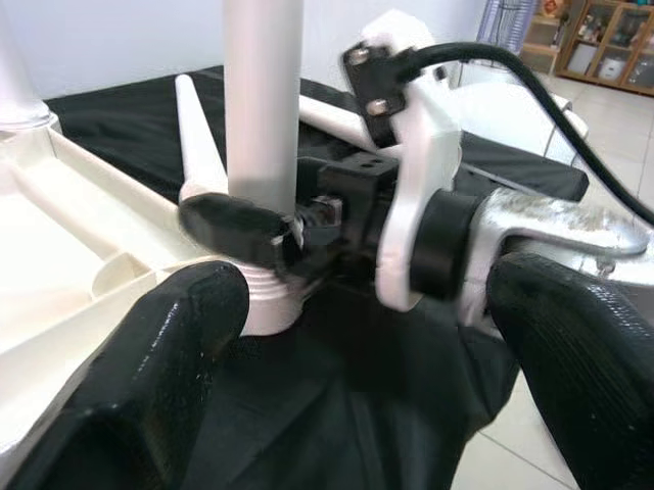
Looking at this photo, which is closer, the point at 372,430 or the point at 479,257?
the point at 479,257

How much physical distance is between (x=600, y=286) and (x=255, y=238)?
0.106 meters

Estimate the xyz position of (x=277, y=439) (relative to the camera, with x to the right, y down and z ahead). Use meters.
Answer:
(-0.024, 0.086, 0.183)

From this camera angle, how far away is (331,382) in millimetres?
210

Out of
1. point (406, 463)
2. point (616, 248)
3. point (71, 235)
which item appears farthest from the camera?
point (71, 235)

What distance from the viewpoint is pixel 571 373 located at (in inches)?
2.69

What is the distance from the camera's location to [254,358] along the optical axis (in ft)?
0.705

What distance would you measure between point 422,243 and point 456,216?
1.5cm

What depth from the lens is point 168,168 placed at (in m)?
0.362

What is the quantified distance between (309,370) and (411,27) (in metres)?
0.161

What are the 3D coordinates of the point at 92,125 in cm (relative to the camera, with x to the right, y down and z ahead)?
(-24.3, -12.3, 42.0)

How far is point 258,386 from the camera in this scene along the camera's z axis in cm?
20.3

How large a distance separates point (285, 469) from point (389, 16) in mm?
179

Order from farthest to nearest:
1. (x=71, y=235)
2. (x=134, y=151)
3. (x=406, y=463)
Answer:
1. (x=134, y=151)
2. (x=71, y=235)
3. (x=406, y=463)

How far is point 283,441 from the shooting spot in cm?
18.3

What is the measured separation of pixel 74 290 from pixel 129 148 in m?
0.210

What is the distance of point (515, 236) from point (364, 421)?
113 millimetres

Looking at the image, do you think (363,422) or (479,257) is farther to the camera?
(363,422)

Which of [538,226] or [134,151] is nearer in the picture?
[538,226]

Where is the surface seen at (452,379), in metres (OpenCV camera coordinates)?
(0.065, 0.072, 0.221)

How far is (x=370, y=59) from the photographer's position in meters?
0.142

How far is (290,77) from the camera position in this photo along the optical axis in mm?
152

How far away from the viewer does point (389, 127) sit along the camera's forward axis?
0.152 meters
